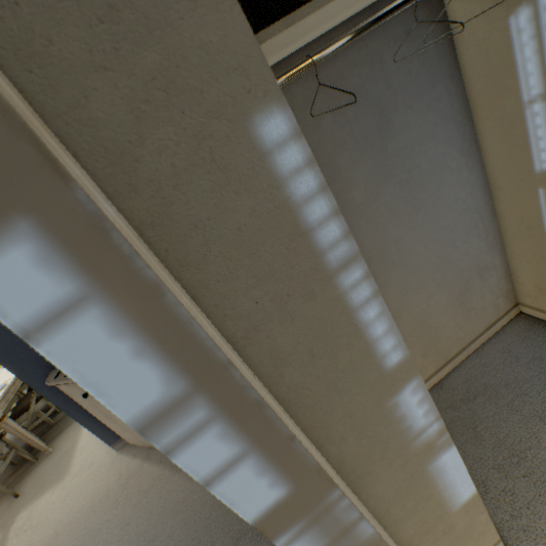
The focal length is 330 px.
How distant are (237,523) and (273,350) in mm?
1737

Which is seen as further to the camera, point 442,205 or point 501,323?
point 501,323

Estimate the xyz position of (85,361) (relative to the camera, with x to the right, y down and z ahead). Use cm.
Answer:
(-23, 11, 41)

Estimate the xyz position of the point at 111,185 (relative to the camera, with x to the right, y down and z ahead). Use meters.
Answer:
(-0.22, -0.12, 0.47)

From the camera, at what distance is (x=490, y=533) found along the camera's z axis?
1.08m

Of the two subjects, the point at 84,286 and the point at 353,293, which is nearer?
the point at 84,286

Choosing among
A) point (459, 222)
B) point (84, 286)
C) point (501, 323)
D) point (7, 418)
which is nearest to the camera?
point (84, 286)

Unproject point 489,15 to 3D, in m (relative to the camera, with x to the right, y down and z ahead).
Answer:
(0.77, -0.92, 1.17)

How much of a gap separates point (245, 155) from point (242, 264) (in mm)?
172

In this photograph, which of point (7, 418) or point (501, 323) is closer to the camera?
point (501, 323)

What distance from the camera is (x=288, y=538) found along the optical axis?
1.99 feet

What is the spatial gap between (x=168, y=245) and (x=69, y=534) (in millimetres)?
3093

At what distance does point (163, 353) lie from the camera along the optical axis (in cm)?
44

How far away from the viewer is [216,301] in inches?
21.9

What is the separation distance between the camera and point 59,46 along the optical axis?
16.5 inches

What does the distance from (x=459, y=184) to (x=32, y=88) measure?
162 centimetres

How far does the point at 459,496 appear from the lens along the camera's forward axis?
95 centimetres

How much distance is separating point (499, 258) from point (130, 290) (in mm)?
1944

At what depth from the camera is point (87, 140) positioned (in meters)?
0.45

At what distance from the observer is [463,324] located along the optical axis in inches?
69.9

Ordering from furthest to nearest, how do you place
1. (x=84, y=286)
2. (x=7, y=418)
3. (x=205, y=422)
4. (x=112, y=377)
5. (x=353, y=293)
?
(x=7, y=418) > (x=353, y=293) > (x=205, y=422) > (x=112, y=377) > (x=84, y=286)

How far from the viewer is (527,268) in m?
1.67

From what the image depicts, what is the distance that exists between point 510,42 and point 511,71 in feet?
0.31
